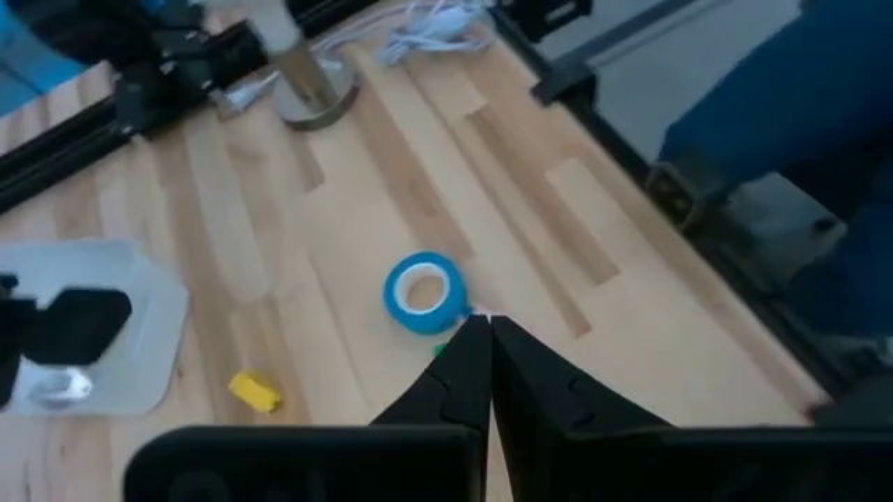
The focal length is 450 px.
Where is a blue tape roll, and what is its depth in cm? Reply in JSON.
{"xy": [426, 264], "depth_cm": 35.9}
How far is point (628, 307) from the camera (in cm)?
33.5
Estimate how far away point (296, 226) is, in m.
0.436
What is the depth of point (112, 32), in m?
0.448
